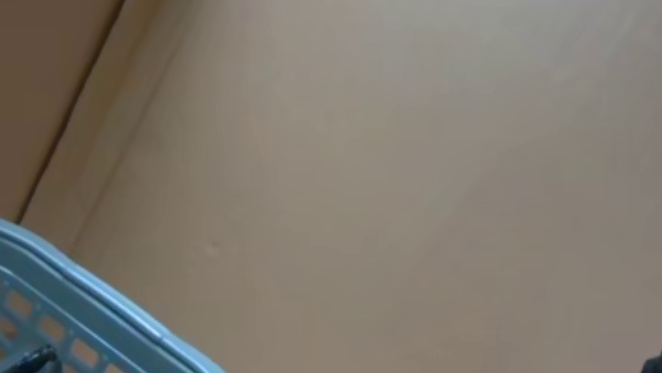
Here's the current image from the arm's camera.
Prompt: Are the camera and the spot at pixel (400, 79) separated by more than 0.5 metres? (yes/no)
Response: Yes.

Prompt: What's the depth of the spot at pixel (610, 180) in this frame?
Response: 63.9 centimetres from the camera.

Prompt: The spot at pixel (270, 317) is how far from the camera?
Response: I'd say 77.1 centimetres.

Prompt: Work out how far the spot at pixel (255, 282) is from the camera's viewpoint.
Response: Somewhere near 77.6 centimetres.

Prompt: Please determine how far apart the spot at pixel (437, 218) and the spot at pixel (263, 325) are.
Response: Estimated: 25.9 centimetres.

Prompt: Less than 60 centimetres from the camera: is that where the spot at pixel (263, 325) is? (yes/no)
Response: No.

